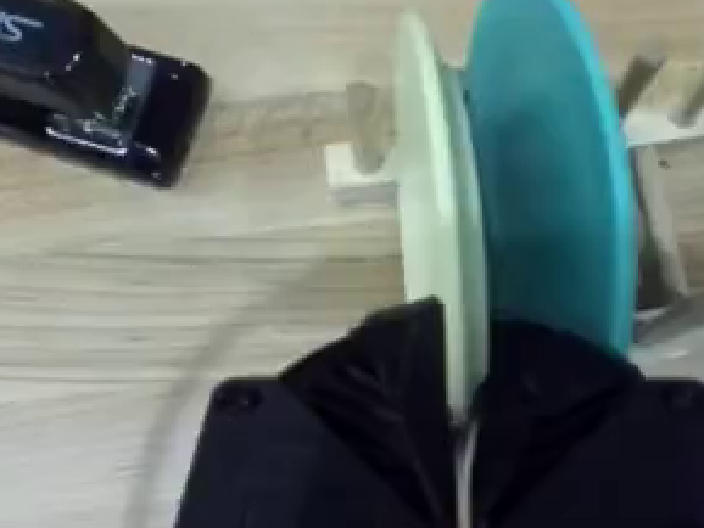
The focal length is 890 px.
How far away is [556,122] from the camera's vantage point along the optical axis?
198mm

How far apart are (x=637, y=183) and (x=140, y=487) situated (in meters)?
0.182

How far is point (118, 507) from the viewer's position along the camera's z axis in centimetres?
27.7

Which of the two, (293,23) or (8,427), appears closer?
(8,427)

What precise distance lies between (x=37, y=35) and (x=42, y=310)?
90 millimetres

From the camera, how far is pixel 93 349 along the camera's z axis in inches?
11.30

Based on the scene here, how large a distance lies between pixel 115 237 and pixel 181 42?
2.72 inches

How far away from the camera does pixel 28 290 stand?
11.50 inches

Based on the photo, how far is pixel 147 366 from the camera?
28.5 centimetres

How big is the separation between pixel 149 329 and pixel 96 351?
0.057 feet

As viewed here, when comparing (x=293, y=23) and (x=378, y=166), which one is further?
(x=293, y=23)

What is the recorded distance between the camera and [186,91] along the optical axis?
0.290 meters

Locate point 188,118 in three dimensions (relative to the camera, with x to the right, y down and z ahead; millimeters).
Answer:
(-51, -47, 292)

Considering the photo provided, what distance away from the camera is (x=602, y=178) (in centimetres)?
18.5

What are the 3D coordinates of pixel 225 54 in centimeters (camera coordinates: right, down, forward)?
(-4.1, -7.0, 30.4)

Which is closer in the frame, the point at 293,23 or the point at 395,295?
the point at 395,295

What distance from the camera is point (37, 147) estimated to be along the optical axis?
296mm

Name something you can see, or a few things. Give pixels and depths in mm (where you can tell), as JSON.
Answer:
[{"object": "light blue round plate", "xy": [544, 127], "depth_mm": 202}, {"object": "pale cream-yellow round plate", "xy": [429, 178]}, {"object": "small light wooden dish rack", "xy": [700, 93], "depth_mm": 263}]
